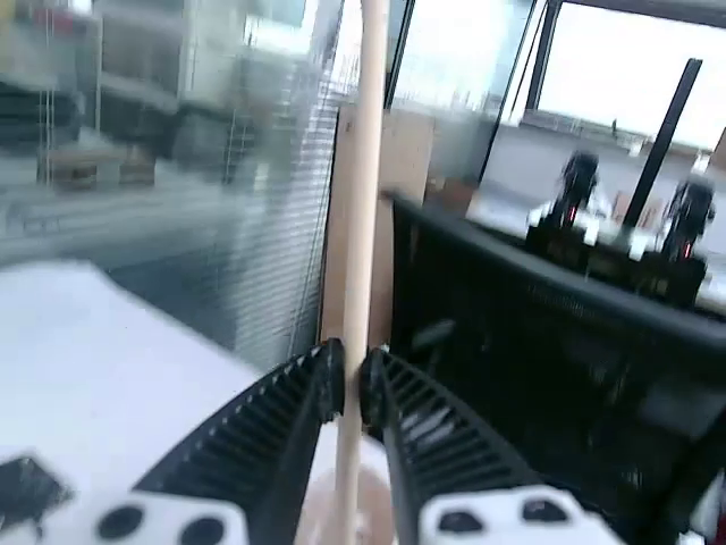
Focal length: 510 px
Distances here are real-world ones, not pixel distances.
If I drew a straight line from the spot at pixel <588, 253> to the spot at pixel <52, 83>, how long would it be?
117.0 cm.
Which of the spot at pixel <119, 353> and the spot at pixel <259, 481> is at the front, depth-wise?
The spot at pixel <259, 481>.
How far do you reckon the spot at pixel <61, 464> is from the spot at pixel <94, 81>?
51.4 cm.
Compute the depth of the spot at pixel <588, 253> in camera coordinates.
130.2 cm.
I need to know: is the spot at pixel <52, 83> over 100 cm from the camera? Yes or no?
No.
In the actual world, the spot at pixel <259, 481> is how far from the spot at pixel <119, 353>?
48.8 cm.
